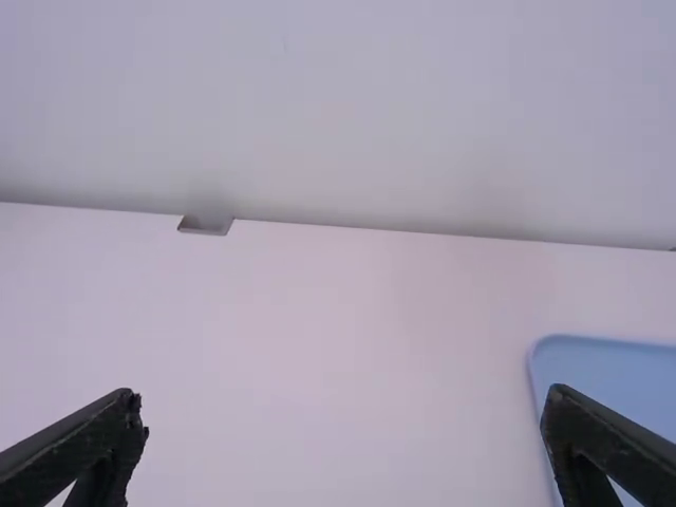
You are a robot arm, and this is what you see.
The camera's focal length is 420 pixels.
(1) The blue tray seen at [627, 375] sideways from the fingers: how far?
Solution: 24.9cm right.
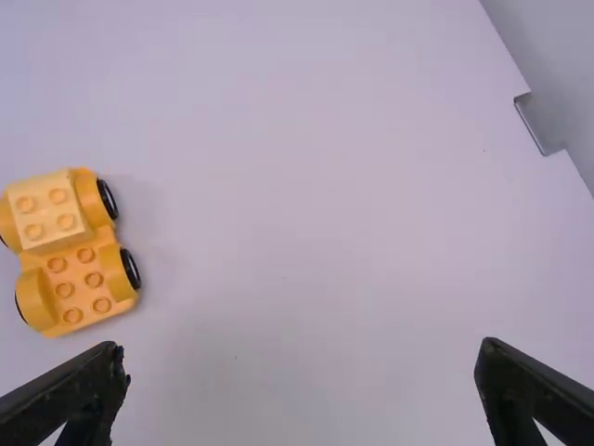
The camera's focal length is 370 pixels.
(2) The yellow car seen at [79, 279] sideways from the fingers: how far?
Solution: 12.8cm left.
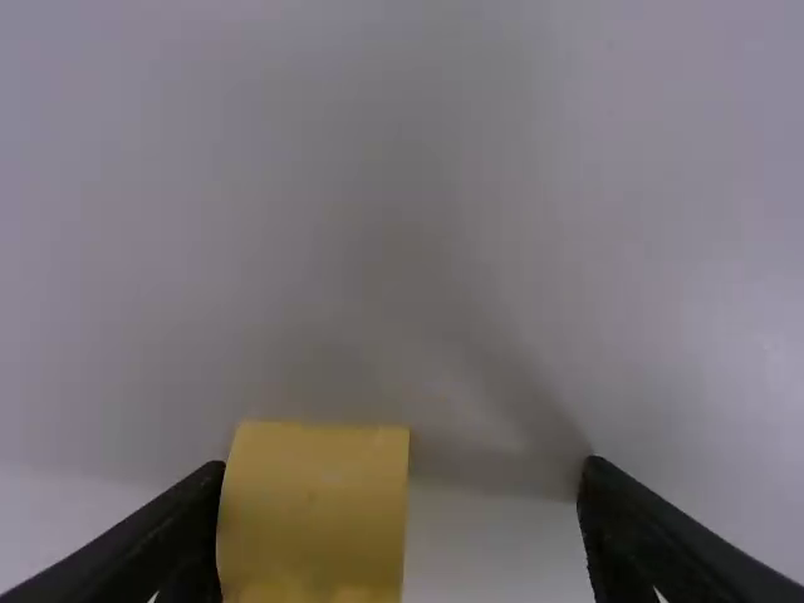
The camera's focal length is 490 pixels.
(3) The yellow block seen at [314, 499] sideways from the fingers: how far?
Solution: 1.5cm left.
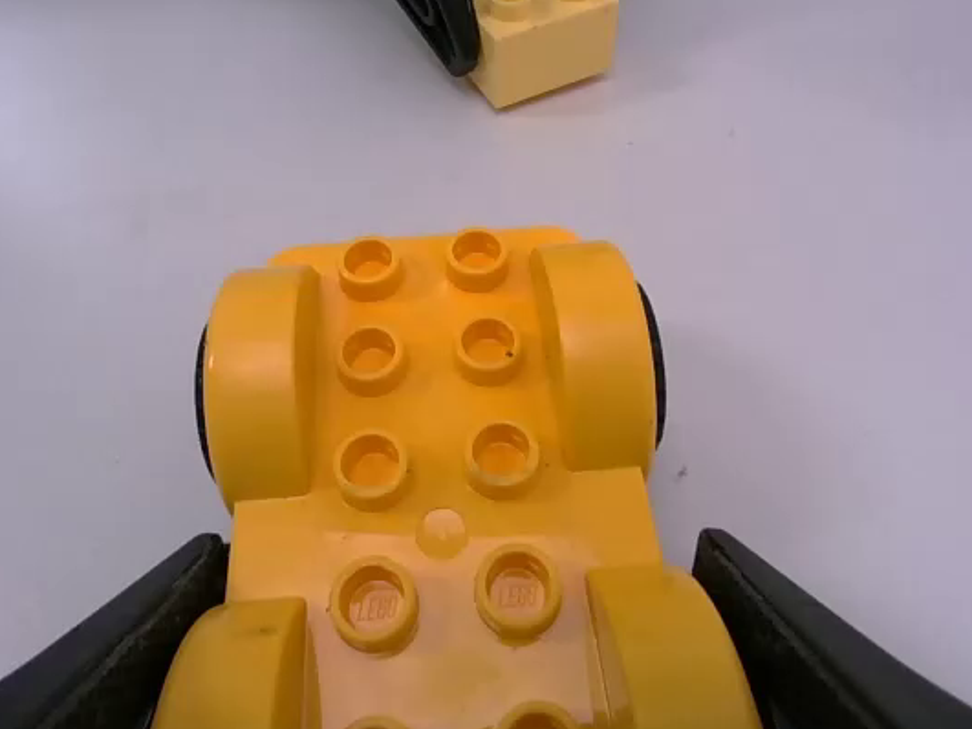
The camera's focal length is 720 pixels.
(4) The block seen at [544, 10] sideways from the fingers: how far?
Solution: 1.8cm right.
